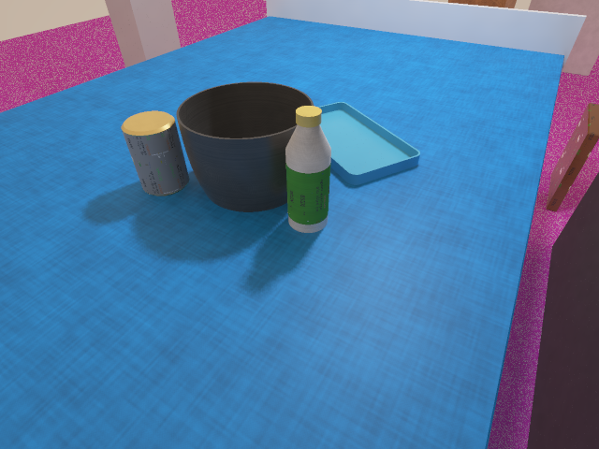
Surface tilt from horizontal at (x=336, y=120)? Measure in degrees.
0 degrees
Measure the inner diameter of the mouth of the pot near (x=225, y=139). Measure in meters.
0.19 m
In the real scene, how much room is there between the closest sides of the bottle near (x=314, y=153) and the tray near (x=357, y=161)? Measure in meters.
0.08 m
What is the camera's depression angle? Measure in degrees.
41 degrees
